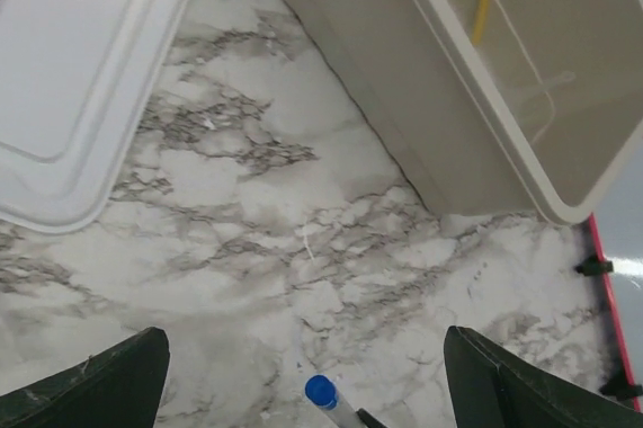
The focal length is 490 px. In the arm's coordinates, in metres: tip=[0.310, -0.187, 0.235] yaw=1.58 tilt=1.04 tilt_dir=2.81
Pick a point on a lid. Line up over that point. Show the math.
Lid: pixel (0, 134)
Going straight down, the gripper lands at: (162, 325)
Gap right in the image ≈ -0.099 m
Gap up in the image ≈ 0.113 m
Image right, in the arm's axes = (cos(yaw), sin(yaw)) = (cos(1.58), sin(1.58)) = (-0.009, 1.000)
Image up, in the arm's axes = (-sin(yaw), cos(yaw)) = (-1.000, -0.009)
Move = gap right × image right + gap up × image up = -0.099 × (-0.009, 1.000) + 0.113 × (-1.000, -0.009) = (-0.112, -0.100) m
Goal = tip + move = (0.310, -0.187) + (-0.112, -0.100) = (0.198, -0.287) m
Distance to move = √((-0.112)² + (-0.100)²) = 0.150 m
Lined up to begin with (within 0.02 m)? 0.150 ≥ 0.02, so no
